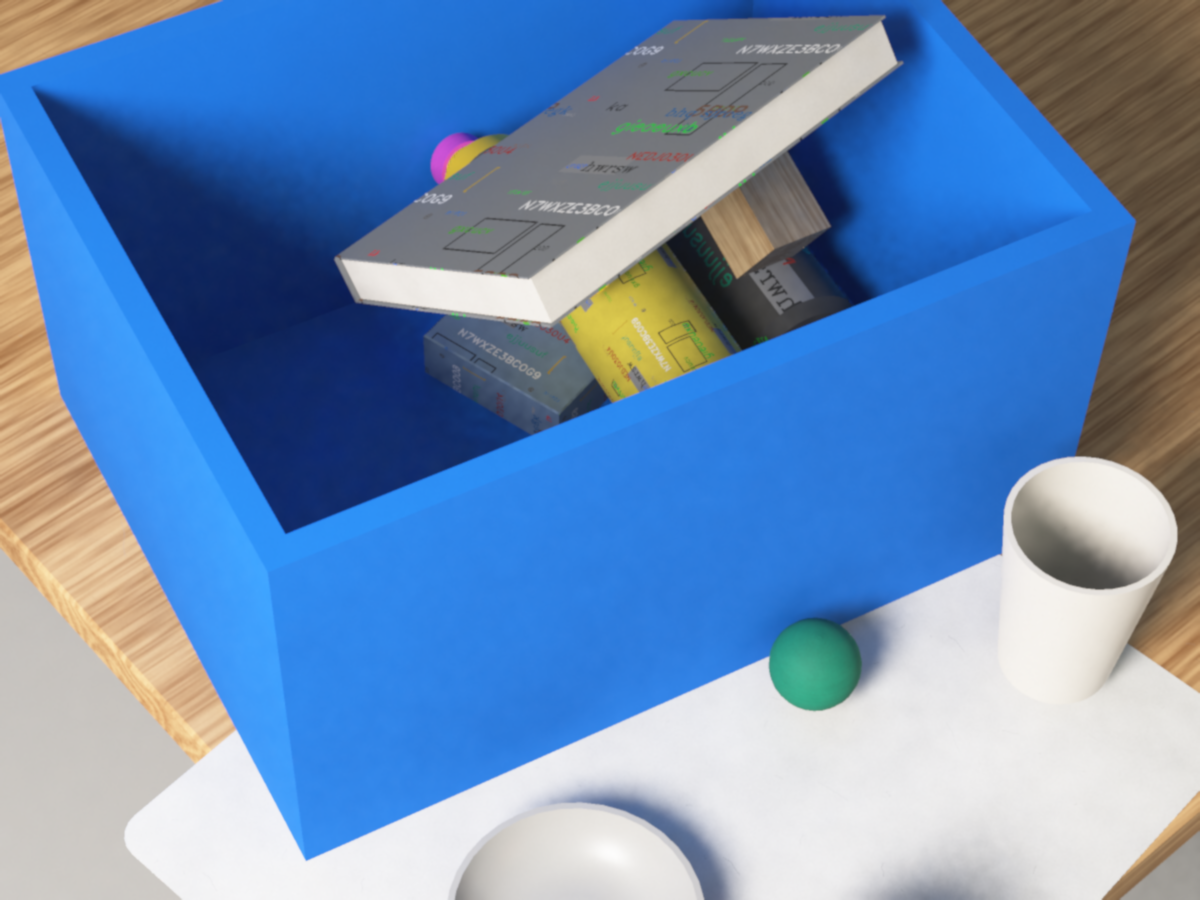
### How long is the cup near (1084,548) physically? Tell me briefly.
The estimate for the length of the cup near (1084,548) is 0.12m.

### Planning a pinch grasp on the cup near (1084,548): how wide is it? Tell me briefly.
The span of the cup near (1084,548) from edge to edge is 0.07m.

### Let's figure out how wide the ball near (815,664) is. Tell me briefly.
In reality, the ball near (815,664) is 0.04m wide.

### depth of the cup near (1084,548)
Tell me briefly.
From the viewpoint of this photo, the cup near (1084,548) is 1.24m away.

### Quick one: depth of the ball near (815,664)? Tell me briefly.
Seen from the camera, the ball near (815,664) lies at a depth of 1.21m.

